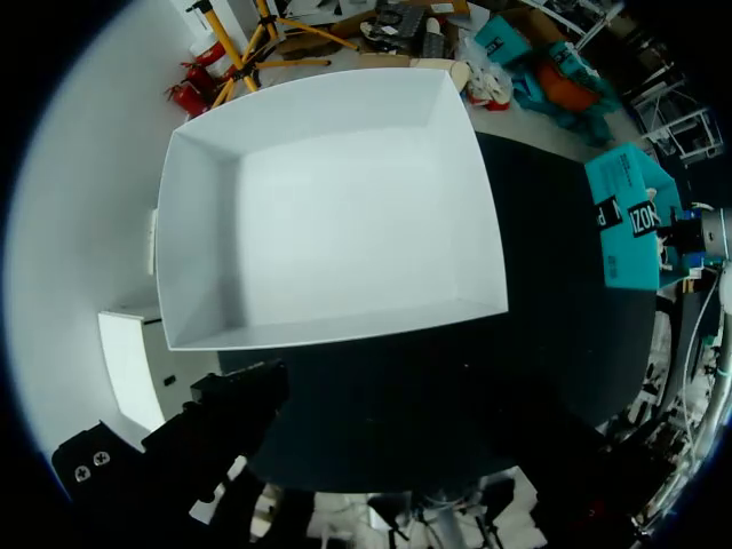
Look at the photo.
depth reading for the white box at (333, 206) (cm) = 33.7
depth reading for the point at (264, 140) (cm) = 30.7
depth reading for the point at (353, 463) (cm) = 34.8
